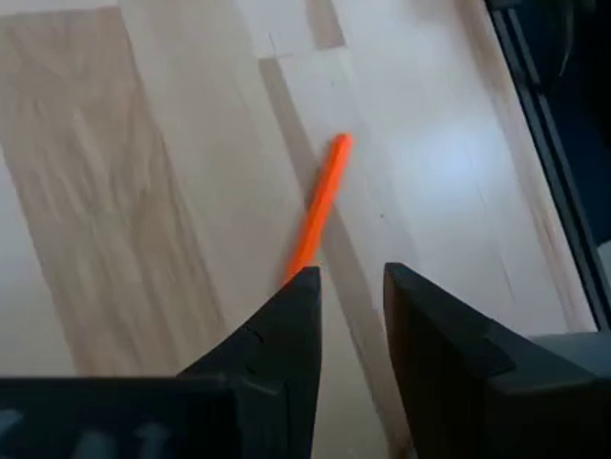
Operator: Fingertips to the orange pencil: how far in centimetres?
Robot: 9.0
